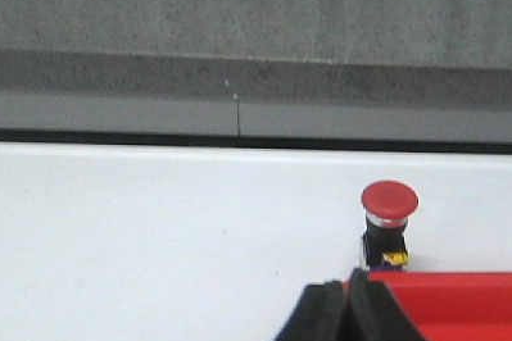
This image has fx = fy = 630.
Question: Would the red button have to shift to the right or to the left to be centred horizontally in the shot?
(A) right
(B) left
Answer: (B)

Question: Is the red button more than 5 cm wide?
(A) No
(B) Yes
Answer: (A)

